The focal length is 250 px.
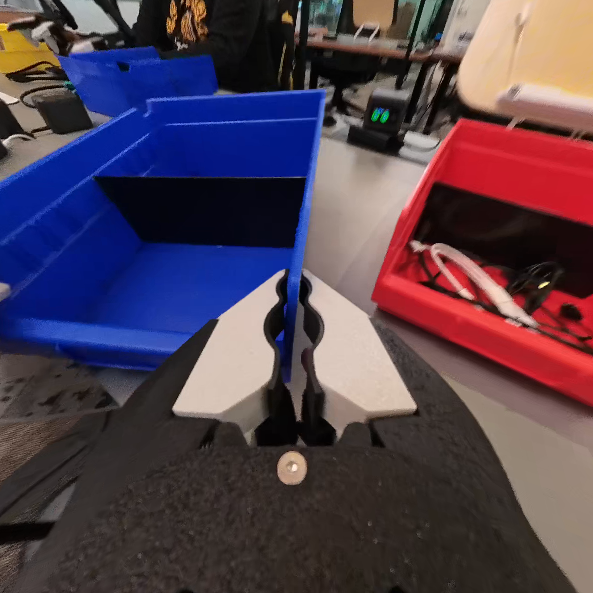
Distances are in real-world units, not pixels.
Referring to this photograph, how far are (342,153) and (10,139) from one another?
0.64 meters

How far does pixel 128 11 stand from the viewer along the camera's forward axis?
2984mm

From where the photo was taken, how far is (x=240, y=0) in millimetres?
821

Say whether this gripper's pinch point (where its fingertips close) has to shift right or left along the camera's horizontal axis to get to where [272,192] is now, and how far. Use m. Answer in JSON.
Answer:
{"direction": "left", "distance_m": 0.020}

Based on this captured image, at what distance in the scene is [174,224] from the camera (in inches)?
10.05

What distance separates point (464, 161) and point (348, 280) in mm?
256

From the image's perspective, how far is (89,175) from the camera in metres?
0.23

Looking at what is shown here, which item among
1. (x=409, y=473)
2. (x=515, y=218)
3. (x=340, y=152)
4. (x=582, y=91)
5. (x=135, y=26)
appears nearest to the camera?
(x=409, y=473)

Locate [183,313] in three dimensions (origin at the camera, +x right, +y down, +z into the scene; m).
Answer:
(-0.099, 0.015, 0.219)

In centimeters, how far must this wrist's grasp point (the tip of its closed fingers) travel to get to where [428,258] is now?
22.3

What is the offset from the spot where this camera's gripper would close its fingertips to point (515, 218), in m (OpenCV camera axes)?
(0.219, -0.062, 0.096)

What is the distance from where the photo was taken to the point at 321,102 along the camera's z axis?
24.7 cm

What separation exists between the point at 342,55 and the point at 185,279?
2.83 m

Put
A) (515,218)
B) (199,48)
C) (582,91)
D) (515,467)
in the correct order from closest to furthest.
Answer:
(515,467) → (515,218) → (582,91) → (199,48)

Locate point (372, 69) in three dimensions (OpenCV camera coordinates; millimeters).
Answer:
(614, -1826, 1997)

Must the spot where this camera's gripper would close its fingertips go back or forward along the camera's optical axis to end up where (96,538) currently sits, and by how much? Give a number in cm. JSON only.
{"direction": "back", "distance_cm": 11.1}

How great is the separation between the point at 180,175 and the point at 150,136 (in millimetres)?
54

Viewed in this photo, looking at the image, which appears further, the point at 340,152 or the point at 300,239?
the point at 340,152

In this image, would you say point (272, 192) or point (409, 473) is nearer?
point (409, 473)

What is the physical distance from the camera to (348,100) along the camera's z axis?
294.5 centimetres

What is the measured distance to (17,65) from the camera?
0.85 m

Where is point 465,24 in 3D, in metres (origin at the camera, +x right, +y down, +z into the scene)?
(2.755, -4.433, 4.060)

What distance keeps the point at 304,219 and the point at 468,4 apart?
644.5 centimetres

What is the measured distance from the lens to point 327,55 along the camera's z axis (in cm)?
222.0

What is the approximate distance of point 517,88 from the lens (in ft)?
1.00

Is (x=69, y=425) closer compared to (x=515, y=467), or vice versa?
(x=515, y=467)

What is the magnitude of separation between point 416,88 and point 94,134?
2.68 m
